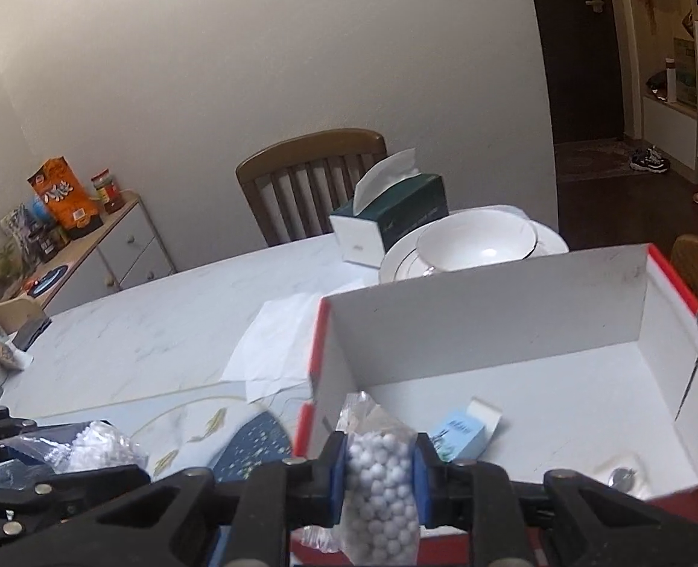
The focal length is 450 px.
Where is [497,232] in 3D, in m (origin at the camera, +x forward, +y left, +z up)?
(0.436, -0.148, 0.054)

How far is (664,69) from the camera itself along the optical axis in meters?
2.024

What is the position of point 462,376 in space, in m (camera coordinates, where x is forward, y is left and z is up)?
(0.391, -0.102, -0.083)

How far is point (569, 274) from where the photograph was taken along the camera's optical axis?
33.1 cm

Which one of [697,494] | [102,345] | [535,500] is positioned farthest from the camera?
[102,345]

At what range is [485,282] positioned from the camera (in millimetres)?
343

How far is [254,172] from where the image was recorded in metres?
1.271

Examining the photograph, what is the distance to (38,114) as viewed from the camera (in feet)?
3.841

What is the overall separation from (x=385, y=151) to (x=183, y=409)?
0.887 m

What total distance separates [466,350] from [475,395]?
0.134ft

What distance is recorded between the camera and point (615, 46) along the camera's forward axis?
7.481 feet

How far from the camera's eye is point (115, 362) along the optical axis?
0.594 meters

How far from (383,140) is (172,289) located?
0.677 m

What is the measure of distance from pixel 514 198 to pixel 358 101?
0.563 m

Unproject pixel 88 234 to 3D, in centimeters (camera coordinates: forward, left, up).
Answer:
(117.8, 77.7, 16.4)

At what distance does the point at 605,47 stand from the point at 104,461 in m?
3.222

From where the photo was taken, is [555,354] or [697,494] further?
[555,354]

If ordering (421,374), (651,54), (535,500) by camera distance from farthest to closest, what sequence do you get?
(651,54) → (421,374) → (535,500)

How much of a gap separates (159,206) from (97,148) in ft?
0.987

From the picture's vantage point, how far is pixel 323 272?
622 mm

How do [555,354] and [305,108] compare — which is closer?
[555,354]

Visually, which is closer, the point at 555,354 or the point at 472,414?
the point at 472,414

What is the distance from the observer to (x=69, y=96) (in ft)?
3.780
